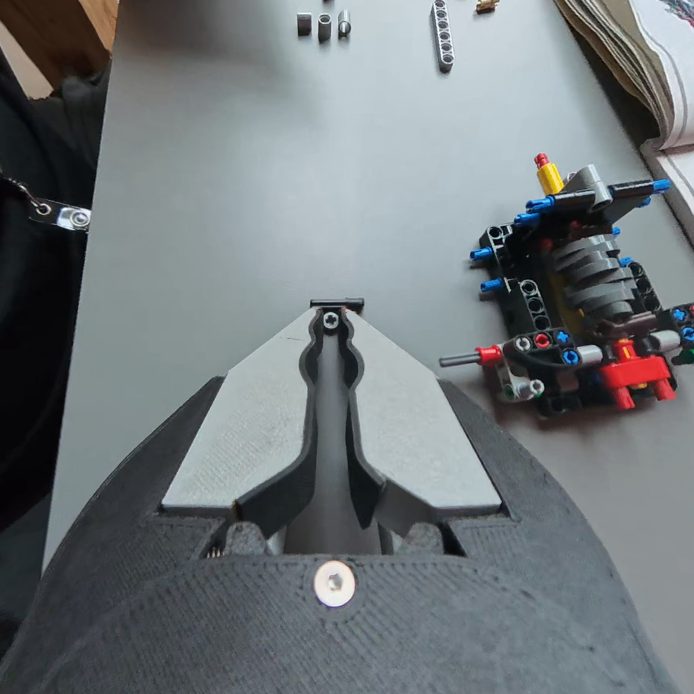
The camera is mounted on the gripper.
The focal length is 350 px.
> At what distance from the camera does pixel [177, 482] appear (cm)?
Around 7 cm
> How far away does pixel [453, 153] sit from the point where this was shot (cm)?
Around 18 cm
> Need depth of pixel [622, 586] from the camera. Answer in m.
Around 0.06 m
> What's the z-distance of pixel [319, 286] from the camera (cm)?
Around 16 cm
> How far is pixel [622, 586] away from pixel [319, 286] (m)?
Around 0.13 m
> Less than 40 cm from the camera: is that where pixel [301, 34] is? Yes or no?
Yes
